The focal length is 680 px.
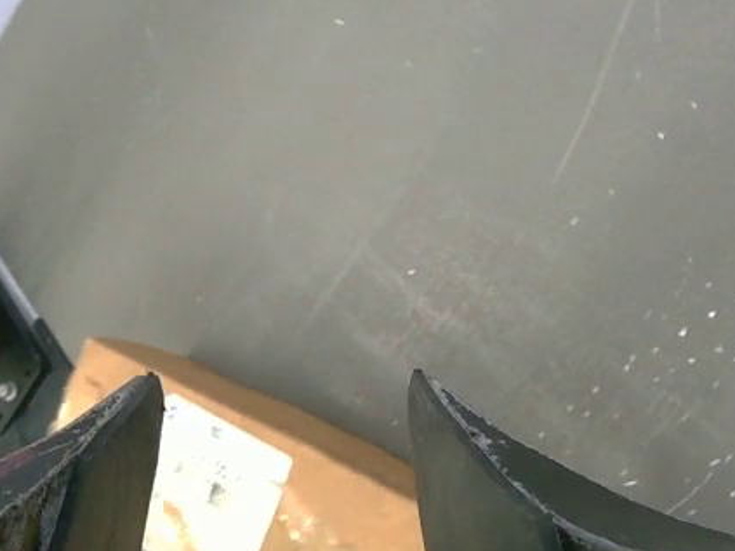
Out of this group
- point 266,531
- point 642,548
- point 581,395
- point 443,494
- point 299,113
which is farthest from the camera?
point 299,113

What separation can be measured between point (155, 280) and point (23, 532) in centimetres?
38.0

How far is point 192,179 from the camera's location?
442 mm

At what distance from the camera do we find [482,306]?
315mm

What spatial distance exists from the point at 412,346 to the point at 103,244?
0.263 meters

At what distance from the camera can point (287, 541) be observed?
9.77 inches

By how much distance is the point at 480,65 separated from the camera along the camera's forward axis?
35.2 centimetres

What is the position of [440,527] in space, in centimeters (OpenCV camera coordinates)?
(1.3, 4.4, 11.9)

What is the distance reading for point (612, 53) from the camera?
31.8 cm

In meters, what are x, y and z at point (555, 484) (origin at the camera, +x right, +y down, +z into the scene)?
(0.024, 0.027, 0.091)

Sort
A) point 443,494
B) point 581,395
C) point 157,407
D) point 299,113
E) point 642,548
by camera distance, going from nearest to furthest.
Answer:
point 642,548 < point 443,494 < point 157,407 < point 581,395 < point 299,113

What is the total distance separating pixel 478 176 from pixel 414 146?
0.042 meters

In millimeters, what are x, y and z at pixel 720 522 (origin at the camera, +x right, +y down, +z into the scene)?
(124, 87, 248)

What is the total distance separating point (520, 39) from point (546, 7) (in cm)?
1.8

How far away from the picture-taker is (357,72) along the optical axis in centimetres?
39.3

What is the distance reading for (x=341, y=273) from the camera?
360mm

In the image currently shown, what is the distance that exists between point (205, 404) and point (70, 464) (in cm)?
19.9

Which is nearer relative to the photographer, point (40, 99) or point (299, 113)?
point (299, 113)

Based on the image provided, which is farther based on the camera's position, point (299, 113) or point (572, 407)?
point (299, 113)

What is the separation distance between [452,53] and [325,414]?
198mm

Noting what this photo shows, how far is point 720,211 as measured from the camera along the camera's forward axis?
0.277 m

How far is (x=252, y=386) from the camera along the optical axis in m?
0.369
